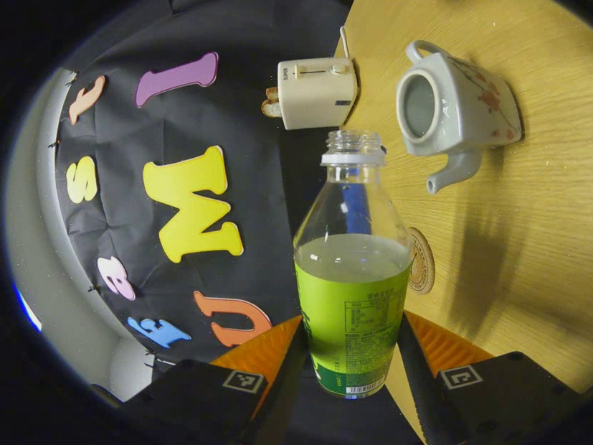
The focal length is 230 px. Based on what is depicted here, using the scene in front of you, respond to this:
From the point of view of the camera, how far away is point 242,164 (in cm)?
56.5

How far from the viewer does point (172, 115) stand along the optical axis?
0.532 meters

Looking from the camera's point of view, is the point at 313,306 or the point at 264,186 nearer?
the point at 313,306

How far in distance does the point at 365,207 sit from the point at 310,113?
0.396 meters

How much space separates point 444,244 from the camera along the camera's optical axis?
224mm

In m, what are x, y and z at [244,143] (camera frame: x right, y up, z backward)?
(-0.146, 0.228, -0.553)

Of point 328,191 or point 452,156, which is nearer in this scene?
point 328,191

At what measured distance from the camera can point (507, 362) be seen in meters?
0.042

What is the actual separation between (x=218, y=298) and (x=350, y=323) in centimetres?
68.9

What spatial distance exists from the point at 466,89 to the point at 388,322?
150 millimetres

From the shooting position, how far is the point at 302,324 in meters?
0.126

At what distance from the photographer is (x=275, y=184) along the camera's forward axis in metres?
0.569

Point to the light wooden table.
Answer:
(571,196)

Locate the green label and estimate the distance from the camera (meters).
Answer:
(351, 328), 0.089 meters

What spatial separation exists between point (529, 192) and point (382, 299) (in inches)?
5.65

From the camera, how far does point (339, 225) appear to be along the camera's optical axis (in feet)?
0.303

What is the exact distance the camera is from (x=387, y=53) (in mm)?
250

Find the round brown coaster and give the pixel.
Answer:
(421, 260)

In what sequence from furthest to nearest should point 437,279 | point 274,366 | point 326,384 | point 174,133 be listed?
point 174,133, point 437,279, point 326,384, point 274,366

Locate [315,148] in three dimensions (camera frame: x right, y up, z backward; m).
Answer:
(0.043, 0.216, -0.553)
